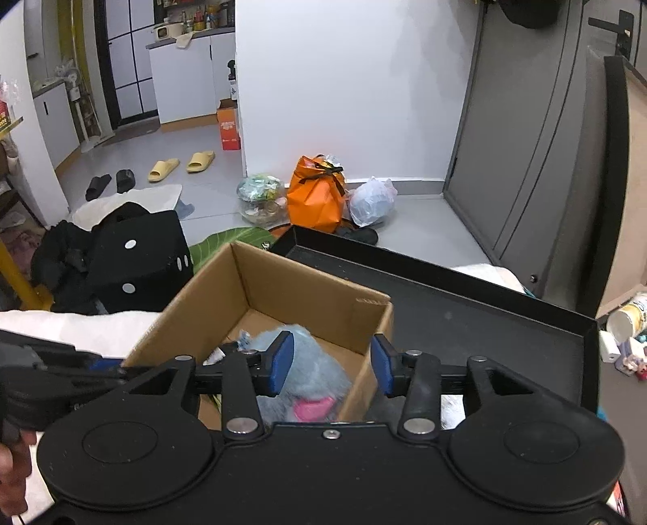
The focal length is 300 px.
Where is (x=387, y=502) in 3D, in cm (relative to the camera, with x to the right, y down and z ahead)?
(0.9, 3.8, 3.7)

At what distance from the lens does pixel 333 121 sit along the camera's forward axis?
106.0 cm

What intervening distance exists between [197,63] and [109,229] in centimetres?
160.4

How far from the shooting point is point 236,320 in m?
0.297

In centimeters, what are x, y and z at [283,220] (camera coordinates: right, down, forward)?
(-18.3, -17.3, 112.1)

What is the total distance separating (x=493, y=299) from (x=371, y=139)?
0.999 metres

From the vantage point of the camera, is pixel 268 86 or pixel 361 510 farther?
pixel 268 86

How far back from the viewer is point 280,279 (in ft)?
0.855

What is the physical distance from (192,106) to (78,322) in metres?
2.142

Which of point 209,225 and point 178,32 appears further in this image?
point 178,32

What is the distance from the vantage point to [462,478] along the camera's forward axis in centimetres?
4.0

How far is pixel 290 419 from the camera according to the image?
0.506 feet

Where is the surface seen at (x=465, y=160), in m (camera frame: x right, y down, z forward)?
(0.582, -0.461, 1.171)

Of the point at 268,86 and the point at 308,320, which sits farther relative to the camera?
the point at 268,86

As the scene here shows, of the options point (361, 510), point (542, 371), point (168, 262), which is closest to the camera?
point (361, 510)

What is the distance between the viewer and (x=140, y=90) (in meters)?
1.992

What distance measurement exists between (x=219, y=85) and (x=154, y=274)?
5.843ft

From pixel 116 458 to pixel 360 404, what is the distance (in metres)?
0.173

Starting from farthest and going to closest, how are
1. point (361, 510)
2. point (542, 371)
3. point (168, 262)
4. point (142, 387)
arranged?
point (168, 262) > point (542, 371) > point (142, 387) > point (361, 510)

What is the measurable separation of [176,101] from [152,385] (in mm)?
2411

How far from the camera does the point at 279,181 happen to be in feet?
3.567

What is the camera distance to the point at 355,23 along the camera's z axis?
0.791 m

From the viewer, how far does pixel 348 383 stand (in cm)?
18.0
